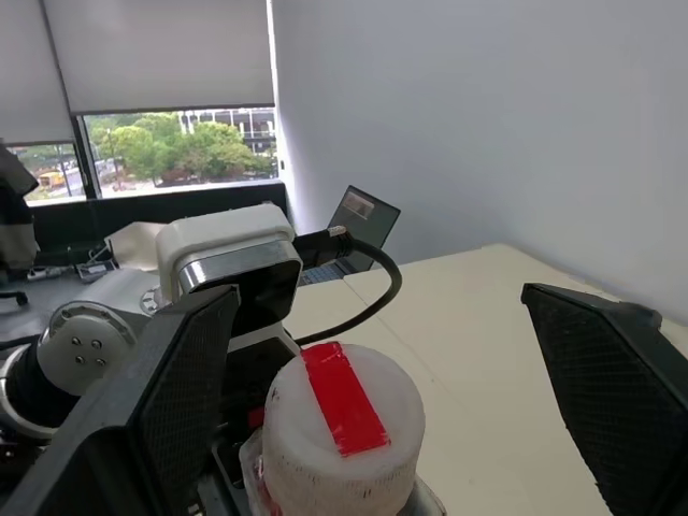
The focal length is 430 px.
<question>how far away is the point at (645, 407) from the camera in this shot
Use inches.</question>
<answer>About 2.5 inches.</answer>
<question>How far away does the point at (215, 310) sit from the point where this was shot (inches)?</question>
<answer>About 3.5 inches.</answer>
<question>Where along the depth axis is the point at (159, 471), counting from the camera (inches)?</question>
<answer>About 2.5 inches.</answer>
